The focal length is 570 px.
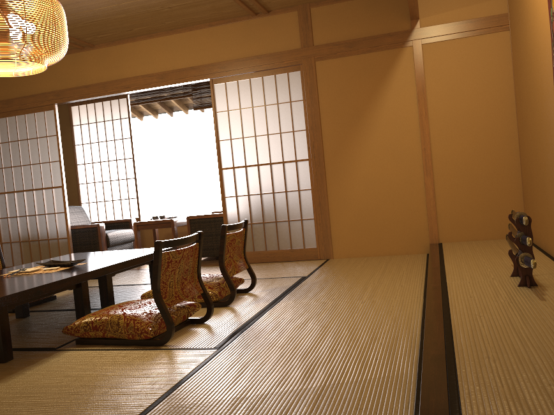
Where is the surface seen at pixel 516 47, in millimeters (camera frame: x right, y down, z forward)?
(2000, -1341, 4801)

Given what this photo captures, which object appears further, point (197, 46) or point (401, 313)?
point (197, 46)

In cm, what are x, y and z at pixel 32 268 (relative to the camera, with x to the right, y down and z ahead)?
(-172, 43, 393)

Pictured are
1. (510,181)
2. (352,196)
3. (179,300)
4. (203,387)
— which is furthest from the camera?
(352,196)

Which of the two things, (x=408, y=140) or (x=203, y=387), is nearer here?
(x=203, y=387)

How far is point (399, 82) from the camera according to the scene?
532 centimetres

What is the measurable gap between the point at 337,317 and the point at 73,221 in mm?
4985

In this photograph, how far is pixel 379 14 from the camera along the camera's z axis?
5.33 meters

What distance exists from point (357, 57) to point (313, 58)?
425 mm

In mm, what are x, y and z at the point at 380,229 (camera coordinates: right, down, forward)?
(992, 214, 5453)

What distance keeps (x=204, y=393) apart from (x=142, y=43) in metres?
4.70

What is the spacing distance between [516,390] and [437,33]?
415cm

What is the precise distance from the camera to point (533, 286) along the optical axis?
10.2ft

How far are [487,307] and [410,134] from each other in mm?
2859

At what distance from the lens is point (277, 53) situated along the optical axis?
5.60 m

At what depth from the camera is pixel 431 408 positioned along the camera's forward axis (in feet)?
5.31

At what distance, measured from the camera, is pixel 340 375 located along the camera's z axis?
7.31ft

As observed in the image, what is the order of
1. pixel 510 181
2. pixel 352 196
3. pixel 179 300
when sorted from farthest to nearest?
pixel 352 196 → pixel 510 181 → pixel 179 300

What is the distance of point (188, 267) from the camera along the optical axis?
3151mm

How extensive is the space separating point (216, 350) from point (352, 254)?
3.00 metres

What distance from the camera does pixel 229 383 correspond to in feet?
7.36

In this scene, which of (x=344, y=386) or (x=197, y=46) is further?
(x=197, y=46)

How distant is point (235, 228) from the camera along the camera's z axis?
3.87 m
